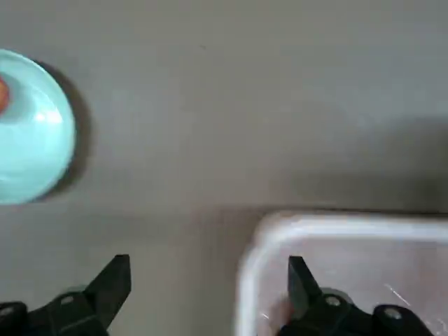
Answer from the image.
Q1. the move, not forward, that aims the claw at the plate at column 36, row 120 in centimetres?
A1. 25.2 left; 9.3 up

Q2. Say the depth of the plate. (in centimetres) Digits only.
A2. 36.6

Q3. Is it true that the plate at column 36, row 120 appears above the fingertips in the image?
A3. yes

